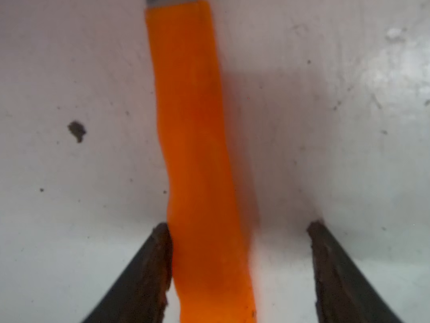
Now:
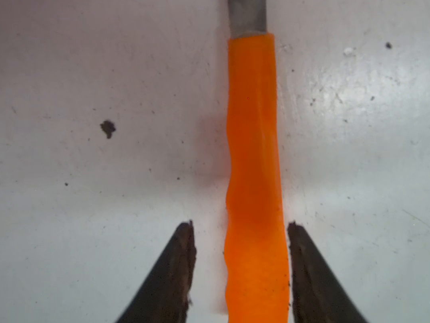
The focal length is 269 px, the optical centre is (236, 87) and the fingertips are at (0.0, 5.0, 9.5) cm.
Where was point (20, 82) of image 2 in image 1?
out of view
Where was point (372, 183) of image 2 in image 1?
[418, 212]
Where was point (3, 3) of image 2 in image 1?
out of view
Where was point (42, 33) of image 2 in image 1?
out of view
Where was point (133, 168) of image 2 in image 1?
[111, 177]
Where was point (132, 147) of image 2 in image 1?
[107, 153]
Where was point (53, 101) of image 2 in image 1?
[12, 97]
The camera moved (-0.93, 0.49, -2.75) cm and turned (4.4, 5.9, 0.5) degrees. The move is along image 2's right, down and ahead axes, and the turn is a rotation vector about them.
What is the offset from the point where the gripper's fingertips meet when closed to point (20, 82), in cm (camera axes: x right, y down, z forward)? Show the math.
Same point in image 1: out of view, so can't triangulate
Estimated depth ≈ 10.5 cm
Right of the camera = (x - centre x) * depth / focal length = (20 - 236) * 10.5 / 269 = -8.4 cm
Down from the camera = (y - centre y) * depth / focal length = (82 - 87) * 10.5 / 269 = -0.2 cm
Offset = (right, down, depth) - fingertips = (-8.4, -0.2, 10.5) - (0.0, 5.0, 9.5) = (-8.4, -5.2, 1.0) cm
Between the fingers? no
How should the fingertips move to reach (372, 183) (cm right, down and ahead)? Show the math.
Same point in image 1: (418, 212)
Lens distortion: small
Corrected for the turn = (418, 212) rotated by (-4.4, -5.9, -0.5) degrees = (387, 228)
Disparity in y = 228 - 183 = 45 px
Pixels from centre = 228 - 87 = 141 px
Depth = (focal length * move down - pixels from centre * move ahead) / disparity = (269 * 0.49 - 141 * (-2.75)) / 45 = (131.81 - (-387.75)) / 45 = 519.56 / 45 = 11.5 cm
Right of the camera ≈ 5.8 cm
Down from the camera ≈ 3.9 cm
Offset = (right, down, depth) - fingertips = (5.8, 3.9, 11.5) - (0.0, 5.0, 9.5) = (5.8, -1.1, 2.0) cm
Between the fingers? no
